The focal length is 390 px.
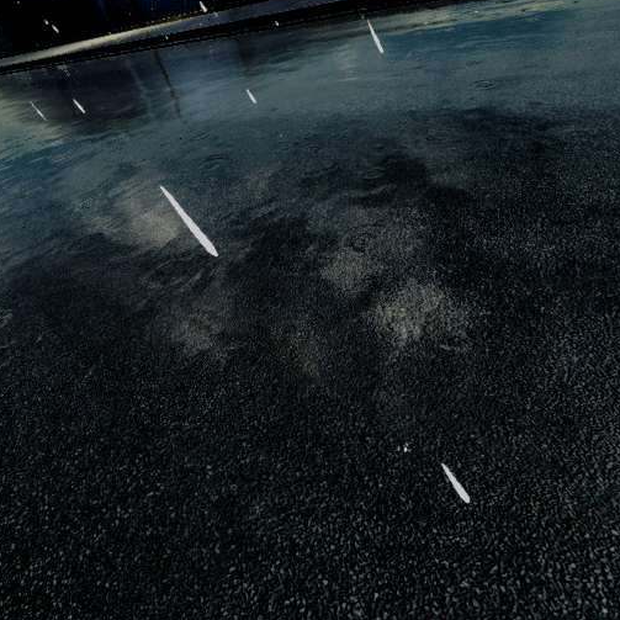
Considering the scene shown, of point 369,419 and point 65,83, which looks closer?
point 369,419

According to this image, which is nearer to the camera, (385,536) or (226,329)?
(385,536)

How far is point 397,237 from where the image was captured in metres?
2.02

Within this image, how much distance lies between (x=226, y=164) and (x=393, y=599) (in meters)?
3.24

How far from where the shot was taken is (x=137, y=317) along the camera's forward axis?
203 cm

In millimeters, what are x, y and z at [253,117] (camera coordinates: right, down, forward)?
(-609, -2109, 4277)

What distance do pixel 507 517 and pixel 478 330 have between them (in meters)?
0.65

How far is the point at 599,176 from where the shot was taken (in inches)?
78.6

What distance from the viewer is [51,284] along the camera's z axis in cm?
249

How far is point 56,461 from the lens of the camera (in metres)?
1.49

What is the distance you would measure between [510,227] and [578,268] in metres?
0.40

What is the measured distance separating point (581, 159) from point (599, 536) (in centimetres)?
206

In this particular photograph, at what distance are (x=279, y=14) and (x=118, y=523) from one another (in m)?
12.3

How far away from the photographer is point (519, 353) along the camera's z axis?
1343 mm

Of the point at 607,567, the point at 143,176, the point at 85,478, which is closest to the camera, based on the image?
the point at 607,567

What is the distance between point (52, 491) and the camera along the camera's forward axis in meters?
1.40

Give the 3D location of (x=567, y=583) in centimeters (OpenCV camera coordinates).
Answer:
(58, 62, 88)

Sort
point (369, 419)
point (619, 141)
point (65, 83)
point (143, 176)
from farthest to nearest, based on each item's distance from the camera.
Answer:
1. point (65, 83)
2. point (143, 176)
3. point (619, 141)
4. point (369, 419)

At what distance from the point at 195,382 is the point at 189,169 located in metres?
2.50

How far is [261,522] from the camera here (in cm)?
115

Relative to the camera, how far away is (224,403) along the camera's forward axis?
1493mm

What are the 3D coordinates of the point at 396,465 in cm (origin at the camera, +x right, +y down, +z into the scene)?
(26, 46, 117)
